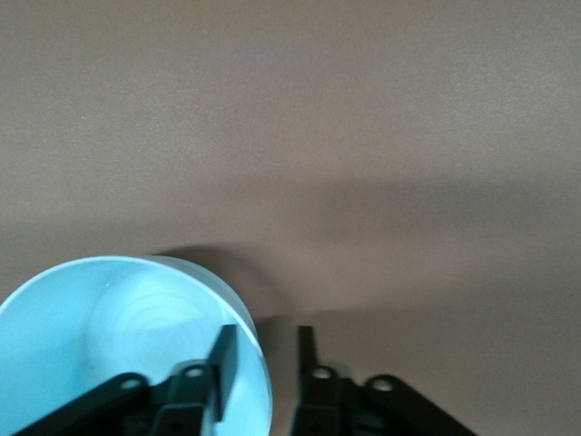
<question>Find the depth of the blue bowl seen at x=118, y=354.
a. 281 mm b. 180 mm c. 116 mm d. 439 mm</question>
<answer>b</answer>
<question>How distant is pixel x=136, y=75 from the blue bowl seen at x=118, y=354?
a. 140 mm b. 72 mm</question>
<answer>a</answer>
<question>What depth does the camera see pixel x=136, y=75 at?
a. 39 mm b. 103 mm c. 63 mm d. 166 mm</question>
<answer>d</answer>
<question>What's the distance from my viewpoint to pixel x=20, y=150?
a. 172 mm b. 86 mm</question>
<answer>a</answer>
<question>depth of pixel x=34, y=44
a. 165 mm b. 285 mm</question>
<answer>a</answer>
